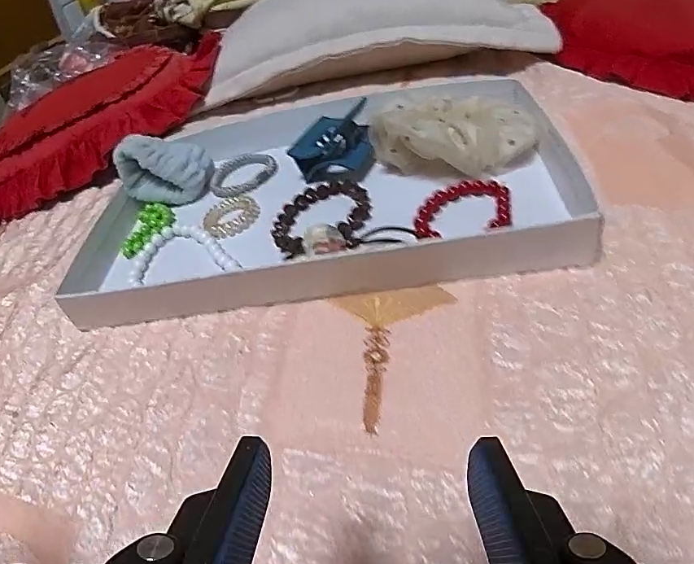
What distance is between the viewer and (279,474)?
0.20 meters

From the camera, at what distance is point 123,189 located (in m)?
0.39

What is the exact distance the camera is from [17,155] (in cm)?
47.4

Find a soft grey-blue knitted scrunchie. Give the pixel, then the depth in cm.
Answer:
(162, 173), 37.5 cm

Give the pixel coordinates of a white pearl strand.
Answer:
[186,251]

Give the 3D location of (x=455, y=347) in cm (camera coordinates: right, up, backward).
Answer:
(5.1, -3.0, -23.1)

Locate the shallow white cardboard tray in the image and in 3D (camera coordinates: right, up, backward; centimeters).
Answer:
[323,279], at (-1.3, 0.1, -26.8)

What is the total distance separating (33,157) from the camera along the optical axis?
18.29 inches

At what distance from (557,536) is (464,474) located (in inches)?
4.45

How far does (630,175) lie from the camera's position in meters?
0.30

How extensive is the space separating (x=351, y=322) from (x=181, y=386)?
0.314ft

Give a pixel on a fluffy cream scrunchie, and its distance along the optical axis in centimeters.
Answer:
(455, 136), 32.0 centimeters

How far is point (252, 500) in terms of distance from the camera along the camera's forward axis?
0.321 ft

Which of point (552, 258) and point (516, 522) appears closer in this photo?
point (516, 522)

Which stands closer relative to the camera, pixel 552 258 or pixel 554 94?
pixel 552 258

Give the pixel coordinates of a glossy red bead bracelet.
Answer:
(464, 209)

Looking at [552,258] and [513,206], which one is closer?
[552,258]

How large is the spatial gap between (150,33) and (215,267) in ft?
2.63

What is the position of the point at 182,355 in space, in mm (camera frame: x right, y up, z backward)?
(-92, -40, -268)

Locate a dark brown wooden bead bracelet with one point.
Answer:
(323, 217)

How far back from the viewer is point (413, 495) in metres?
0.18

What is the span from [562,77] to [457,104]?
149mm

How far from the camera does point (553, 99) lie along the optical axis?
1.297 feet
